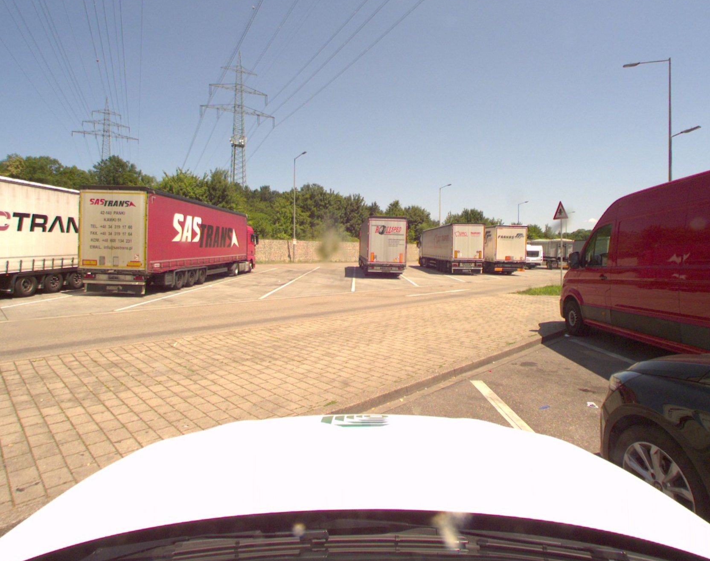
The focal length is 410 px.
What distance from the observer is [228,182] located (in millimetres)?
44804

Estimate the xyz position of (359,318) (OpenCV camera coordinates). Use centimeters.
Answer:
(9, 82, 939)

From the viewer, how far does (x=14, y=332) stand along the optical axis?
8.63 metres

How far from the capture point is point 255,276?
26572mm

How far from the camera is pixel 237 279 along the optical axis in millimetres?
24268

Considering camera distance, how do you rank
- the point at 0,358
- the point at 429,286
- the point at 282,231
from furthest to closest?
the point at 282,231, the point at 429,286, the point at 0,358

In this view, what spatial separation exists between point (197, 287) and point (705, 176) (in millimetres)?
18371

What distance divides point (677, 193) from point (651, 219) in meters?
0.55

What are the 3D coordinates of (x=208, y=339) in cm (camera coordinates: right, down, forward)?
(-248, 97, 696)

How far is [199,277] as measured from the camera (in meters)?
20.2

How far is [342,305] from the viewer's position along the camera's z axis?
13071 mm

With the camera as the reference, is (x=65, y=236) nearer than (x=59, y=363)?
No

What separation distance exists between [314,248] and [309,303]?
37.8m

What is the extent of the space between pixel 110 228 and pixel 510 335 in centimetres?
1405

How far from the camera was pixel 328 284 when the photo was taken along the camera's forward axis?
22.5m

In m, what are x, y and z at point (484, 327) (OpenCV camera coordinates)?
(2.59, 0.93, 8.41)

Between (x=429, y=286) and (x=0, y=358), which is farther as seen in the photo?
(x=429, y=286)

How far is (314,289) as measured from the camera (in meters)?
19.6

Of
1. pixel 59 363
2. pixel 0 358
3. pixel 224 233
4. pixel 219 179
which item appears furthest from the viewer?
pixel 219 179

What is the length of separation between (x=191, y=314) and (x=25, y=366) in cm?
600

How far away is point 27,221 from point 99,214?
2.31 m

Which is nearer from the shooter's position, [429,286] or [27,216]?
[27,216]

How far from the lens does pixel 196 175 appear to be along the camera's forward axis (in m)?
45.3
